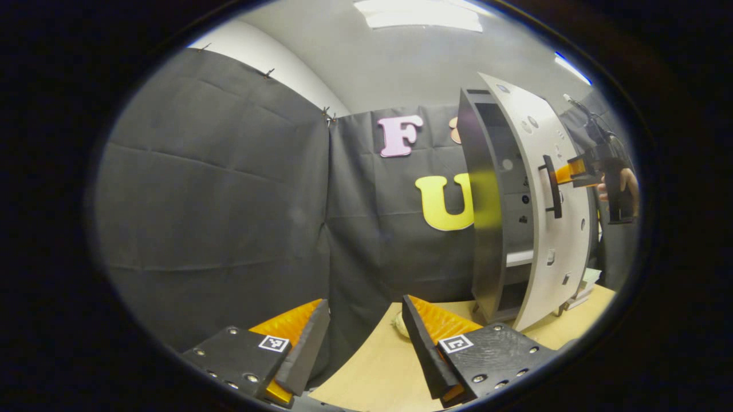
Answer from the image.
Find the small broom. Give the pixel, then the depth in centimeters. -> I don't see the small broom anywhere in the frame.
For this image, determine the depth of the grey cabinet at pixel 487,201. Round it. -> About 52 centimetres.
